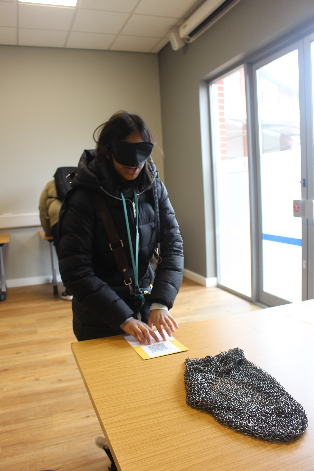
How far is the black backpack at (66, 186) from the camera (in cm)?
422.3
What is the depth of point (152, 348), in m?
1.185
